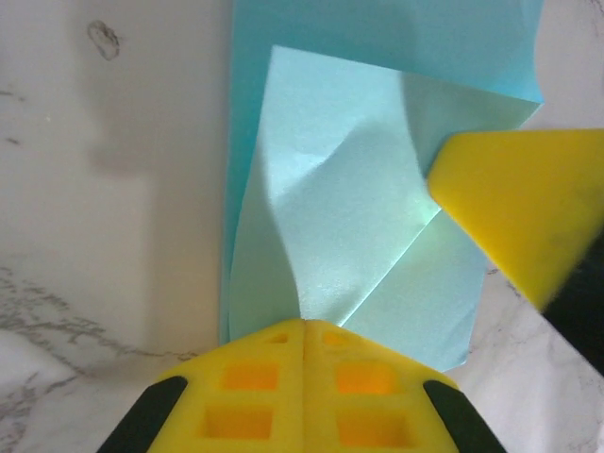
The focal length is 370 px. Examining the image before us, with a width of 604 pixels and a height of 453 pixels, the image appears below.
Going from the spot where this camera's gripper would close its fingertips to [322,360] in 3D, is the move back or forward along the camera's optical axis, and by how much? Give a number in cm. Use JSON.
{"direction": "back", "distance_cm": 2.5}

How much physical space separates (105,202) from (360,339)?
2.21 inches

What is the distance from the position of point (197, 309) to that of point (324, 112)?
1.89 inches

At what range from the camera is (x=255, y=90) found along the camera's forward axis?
2.73 inches

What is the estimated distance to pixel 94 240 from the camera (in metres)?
0.063

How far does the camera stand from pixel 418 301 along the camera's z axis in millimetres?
110

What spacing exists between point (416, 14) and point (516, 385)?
0.559ft

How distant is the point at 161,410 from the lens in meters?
0.055

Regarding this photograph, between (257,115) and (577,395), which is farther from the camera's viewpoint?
(577,395)

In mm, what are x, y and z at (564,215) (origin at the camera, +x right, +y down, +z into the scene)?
(46, -2, 64)

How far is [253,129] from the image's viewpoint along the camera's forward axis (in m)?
0.071

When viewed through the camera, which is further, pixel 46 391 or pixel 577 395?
pixel 577 395

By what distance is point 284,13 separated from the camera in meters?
0.069

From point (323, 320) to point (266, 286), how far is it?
22 millimetres

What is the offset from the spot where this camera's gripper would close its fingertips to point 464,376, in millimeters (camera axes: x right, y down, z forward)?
(63, 30, 48)

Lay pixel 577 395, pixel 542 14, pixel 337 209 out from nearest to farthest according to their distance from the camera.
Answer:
pixel 337 209, pixel 542 14, pixel 577 395

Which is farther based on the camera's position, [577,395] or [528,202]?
[577,395]

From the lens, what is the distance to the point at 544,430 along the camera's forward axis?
8.32 inches

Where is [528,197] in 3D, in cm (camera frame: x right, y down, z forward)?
(4.3, -0.5, 6.9)

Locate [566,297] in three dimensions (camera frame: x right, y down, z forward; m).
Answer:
(0.047, 0.013, 0.064)

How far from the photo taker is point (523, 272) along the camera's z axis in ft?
0.227

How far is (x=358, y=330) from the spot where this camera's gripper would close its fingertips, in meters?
0.016

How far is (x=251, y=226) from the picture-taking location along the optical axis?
76 millimetres

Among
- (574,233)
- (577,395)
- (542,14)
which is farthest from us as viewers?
(577,395)

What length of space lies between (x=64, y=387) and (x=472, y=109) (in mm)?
112

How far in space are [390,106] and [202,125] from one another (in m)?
0.042

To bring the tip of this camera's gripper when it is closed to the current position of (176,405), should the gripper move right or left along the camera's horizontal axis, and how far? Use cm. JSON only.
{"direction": "left", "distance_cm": 2.0}
